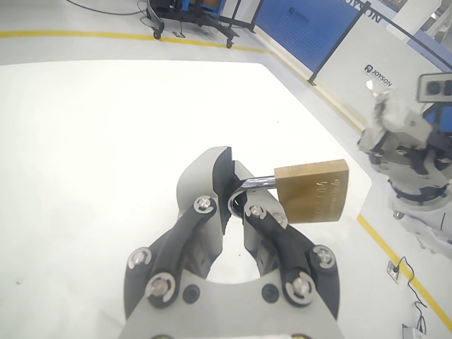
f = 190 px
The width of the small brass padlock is 3.8 centimeters.
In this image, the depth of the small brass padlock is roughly 10.7 centimeters.
